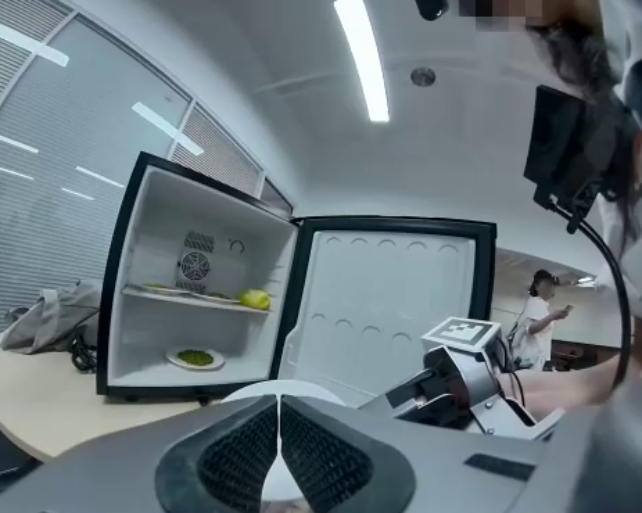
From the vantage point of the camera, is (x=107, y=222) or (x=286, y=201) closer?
(x=107, y=222)

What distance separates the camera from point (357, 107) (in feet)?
8.769

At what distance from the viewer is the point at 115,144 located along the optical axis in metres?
0.849

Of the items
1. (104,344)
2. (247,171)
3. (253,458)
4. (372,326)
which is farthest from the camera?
(247,171)

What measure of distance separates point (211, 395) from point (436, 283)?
54.0 cm

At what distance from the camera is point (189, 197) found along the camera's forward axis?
0.407 meters

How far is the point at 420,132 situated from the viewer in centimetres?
290.5

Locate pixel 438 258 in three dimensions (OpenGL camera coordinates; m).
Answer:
(0.227, 0.001, -0.395)

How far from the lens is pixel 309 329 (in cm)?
46.3

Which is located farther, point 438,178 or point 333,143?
point 333,143

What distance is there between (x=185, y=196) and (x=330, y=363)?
0.491 m

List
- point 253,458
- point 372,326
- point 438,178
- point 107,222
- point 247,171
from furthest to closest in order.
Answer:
1. point 438,178
2. point 247,171
3. point 107,222
4. point 372,326
5. point 253,458

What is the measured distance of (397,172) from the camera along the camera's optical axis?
9.514ft

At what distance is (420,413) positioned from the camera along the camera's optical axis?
14.0cm

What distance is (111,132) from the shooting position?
2.643ft

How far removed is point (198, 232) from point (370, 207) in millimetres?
2663

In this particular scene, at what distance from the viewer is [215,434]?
0.052 m

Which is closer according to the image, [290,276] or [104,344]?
[104,344]

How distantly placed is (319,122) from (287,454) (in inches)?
142.86

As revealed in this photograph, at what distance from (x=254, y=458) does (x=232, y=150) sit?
2.297 m

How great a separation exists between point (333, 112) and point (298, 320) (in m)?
3.232

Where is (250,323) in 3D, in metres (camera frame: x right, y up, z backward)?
(-0.205, -0.197, -0.568)

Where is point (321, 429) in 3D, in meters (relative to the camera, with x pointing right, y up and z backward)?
(0.003, -0.067, -0.066)
